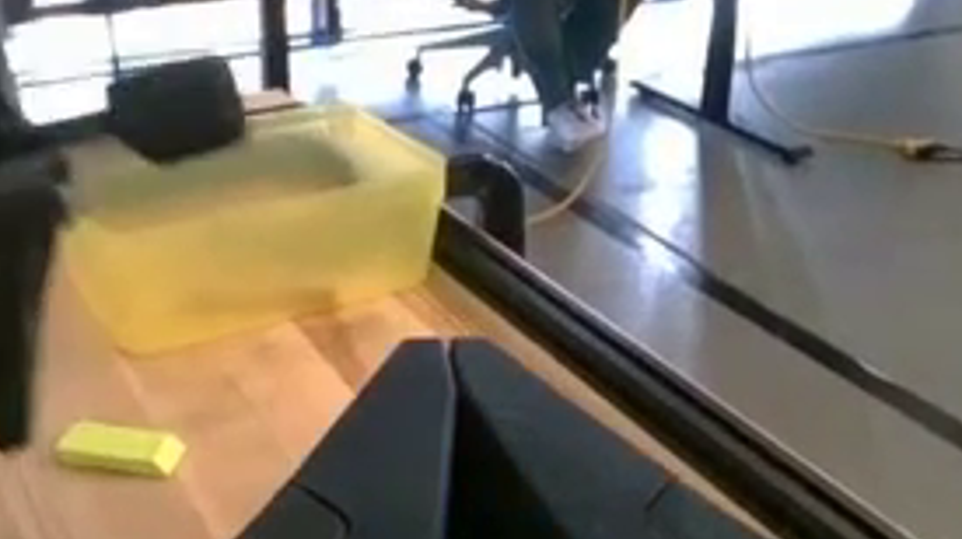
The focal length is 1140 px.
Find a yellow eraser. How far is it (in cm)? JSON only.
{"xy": [117, 449], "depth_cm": 45.6}
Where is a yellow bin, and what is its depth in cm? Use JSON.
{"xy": [243, 225], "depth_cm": 53.2}
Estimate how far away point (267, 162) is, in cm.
66.3
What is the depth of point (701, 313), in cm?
233.6
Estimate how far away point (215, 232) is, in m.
0.527
